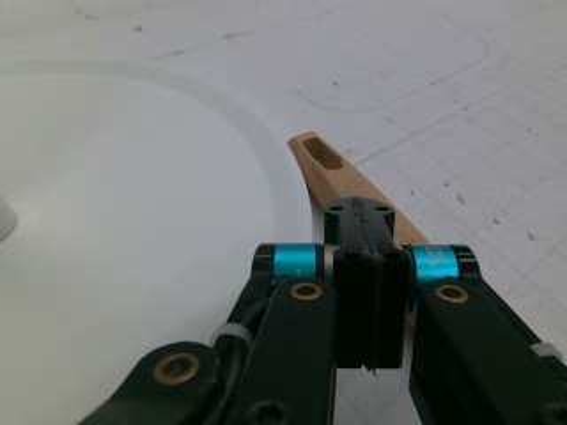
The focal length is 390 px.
Question: Tell me how far it is between the point at (69, 34) and the point at (20, 247). Report lengths in inches. Number only.
Answer: 6.3

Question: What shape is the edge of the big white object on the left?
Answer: Its edge is a smooth, rounded curve.

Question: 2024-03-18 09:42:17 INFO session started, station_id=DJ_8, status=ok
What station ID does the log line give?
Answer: DJ_8

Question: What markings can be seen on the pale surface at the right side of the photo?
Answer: It has faint grid-like lines along with scattered dark scuffs and specks.

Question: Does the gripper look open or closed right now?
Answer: It looks closed.

Question: Say the depth of the spot @ (333, 172). Report lengths in inches. Number only.
Answer: 5.6

Question: Calculate the distance from the spot @ (333, 172) to the point at (378, 346). Report lengths in inches. Number only.
Answer: 3.1

